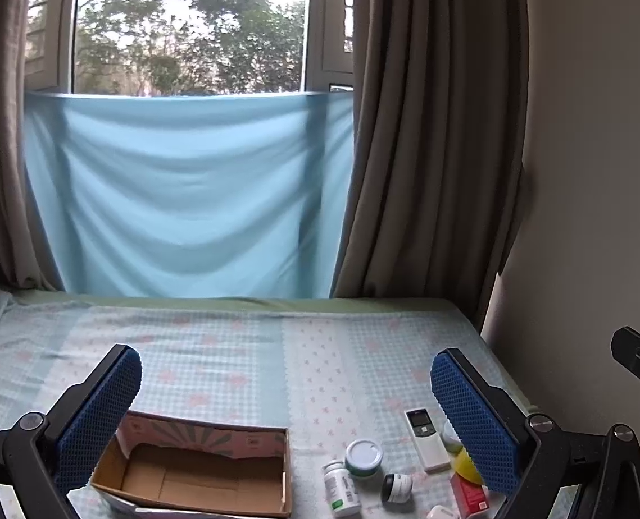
Hey, which is nearer the camera, the white pill bottle @ (341,488) or the blue cloth @ (187,200)? Tell me briefly.
Answer:
Looks like the white pill bottle.
I'm trying to figure out how much farther back the spot at pixel (177,238) is than the green-rimmed jar @ (364,459). Any idea? Tell me briefly.
Answer:
By about 0.598 metres.
Which has the lower depth value, the white remote @ (426,439) or the white earbud case @ (443,518)? Tell me briefly.
Answer:
The white earbud case.
What's the distance to the bed @ (232,357) from the camera position? Tell me briefly.
Answer:
The camera is 0.812 metres from the bed @ (232,357).
Let me know the depth of the small dark jar @ (396,488). Tell me briefly.
Answer:
Looks like 0.490 metres.
The spot at pixel (412,244) — depth? Tell me briefly.
Answer:
That's 1.091 metres.
How much distance separates the camera from the spot at pixel (495,298)? Tell me briefly.
Answer:
Approximately 1.119 metres.
